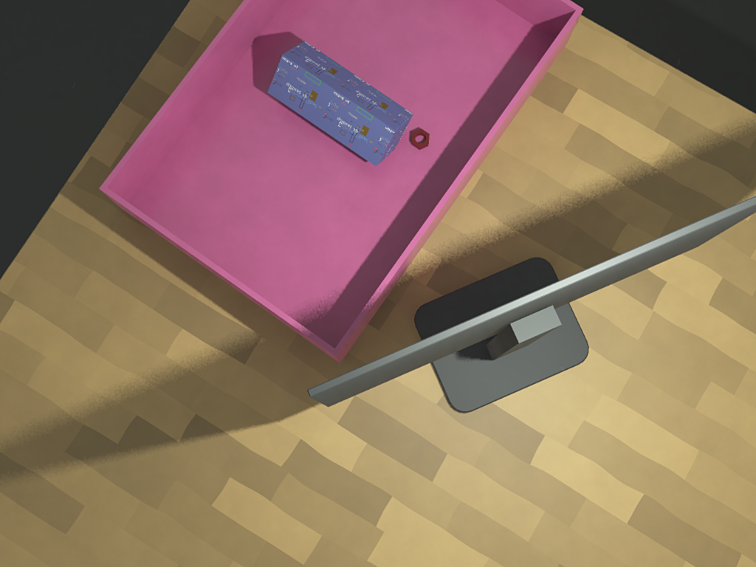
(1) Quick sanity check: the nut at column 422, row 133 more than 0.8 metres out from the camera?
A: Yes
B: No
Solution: A
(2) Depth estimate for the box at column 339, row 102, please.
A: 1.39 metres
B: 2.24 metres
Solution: A
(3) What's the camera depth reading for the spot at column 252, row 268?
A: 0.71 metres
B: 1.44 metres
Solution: B
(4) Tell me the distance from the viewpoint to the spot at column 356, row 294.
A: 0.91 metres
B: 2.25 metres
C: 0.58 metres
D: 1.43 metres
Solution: D
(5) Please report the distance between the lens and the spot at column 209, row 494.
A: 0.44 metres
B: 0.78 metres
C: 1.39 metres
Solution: C
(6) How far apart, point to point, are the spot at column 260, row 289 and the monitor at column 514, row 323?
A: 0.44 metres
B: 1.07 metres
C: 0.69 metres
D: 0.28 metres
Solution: A
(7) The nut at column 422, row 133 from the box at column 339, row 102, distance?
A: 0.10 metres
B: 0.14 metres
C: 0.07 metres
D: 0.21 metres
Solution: B
